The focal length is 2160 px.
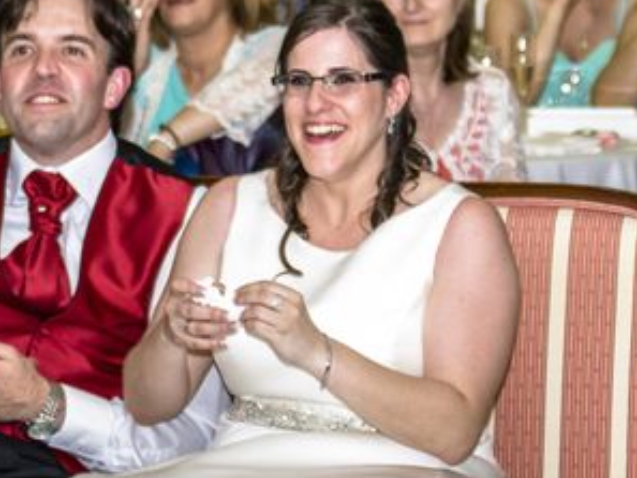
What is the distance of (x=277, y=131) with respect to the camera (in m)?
4.33

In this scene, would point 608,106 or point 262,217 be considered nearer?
point 262,217

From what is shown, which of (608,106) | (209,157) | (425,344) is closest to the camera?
(425,344)

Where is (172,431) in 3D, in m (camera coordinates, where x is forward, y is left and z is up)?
(3.13, 0.21, -0.28)

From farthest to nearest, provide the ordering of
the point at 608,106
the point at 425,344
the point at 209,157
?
the point at 608,106 → the point at 209,157 → the point at 425,344

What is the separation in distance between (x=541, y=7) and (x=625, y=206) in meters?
2.70

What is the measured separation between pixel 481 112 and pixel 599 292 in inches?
47.7

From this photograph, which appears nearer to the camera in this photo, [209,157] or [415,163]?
[415,163]

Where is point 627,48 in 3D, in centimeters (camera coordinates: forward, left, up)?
(562, -80, 50)

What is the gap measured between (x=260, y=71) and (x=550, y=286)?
169cm

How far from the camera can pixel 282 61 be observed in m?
3.05

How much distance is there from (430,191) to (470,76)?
1.40 m

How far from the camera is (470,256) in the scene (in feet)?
9.62

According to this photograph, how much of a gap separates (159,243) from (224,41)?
6.23 feet

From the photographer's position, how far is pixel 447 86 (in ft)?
14.4

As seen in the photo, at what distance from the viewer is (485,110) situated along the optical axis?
4.34 meters

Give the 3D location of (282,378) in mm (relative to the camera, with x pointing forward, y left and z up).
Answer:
(2952, 50, -190)

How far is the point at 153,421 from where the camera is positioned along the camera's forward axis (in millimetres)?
3084

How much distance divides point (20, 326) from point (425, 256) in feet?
2.07

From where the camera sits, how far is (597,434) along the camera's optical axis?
3164mm

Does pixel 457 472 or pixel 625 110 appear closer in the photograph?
pixel 457 472

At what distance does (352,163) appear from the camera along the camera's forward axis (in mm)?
3052

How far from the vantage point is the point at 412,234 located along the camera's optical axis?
298cm
